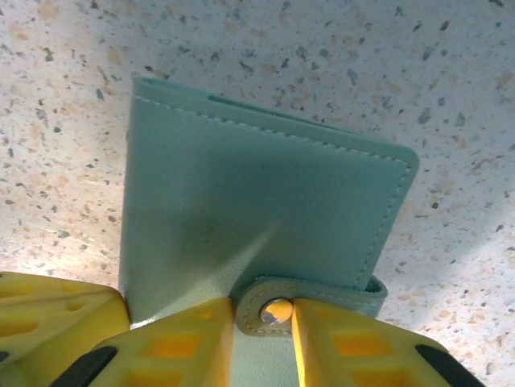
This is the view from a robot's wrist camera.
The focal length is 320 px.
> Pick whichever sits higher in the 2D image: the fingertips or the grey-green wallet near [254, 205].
The grey-green wallet near [254, 205] is higher in the 2D image.
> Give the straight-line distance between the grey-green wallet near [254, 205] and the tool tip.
The distance separating the grey-green wallet near [254, 205] from the fingertips is 0.036 m.
